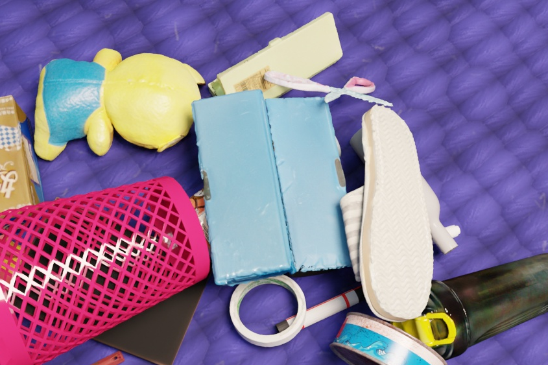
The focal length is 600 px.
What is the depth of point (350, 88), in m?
0.775
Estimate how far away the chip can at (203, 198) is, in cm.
75.9
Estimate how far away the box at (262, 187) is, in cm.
69.7
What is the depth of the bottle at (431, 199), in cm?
78.1
